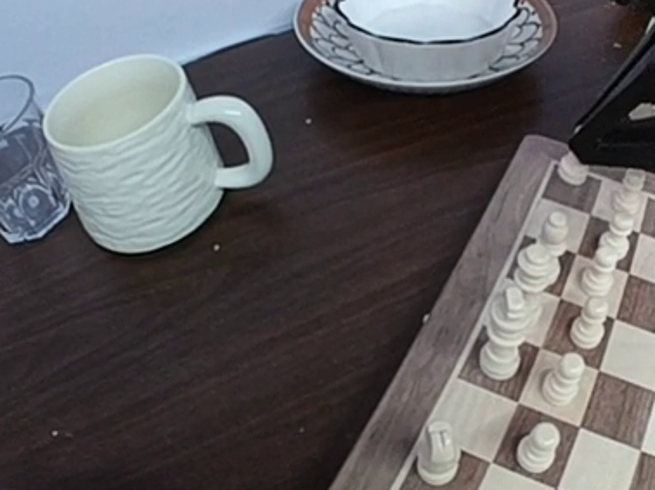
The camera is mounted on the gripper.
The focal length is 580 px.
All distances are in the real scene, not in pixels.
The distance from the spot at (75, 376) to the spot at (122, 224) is 9.2 cm.
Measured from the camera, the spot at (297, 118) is 41.8 cm away.
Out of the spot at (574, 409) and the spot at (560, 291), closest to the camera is the spot at (574, 409).
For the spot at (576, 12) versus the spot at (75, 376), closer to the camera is the spot at (75, 376).
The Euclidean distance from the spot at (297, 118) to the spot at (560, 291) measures 23.1 cm.
